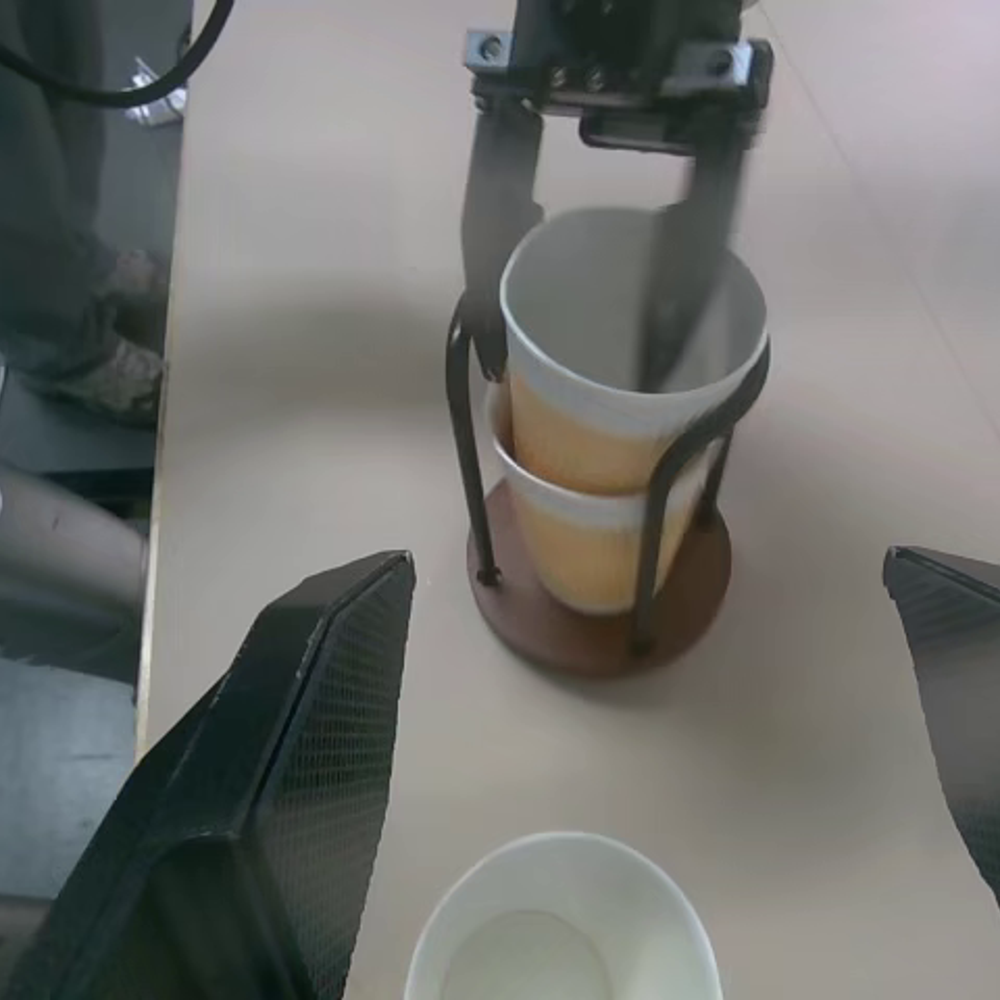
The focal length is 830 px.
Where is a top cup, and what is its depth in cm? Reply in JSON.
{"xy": [594, 436], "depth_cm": 21.6}
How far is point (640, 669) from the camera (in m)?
0.312
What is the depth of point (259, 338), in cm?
37.2
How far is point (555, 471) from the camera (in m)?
0.238
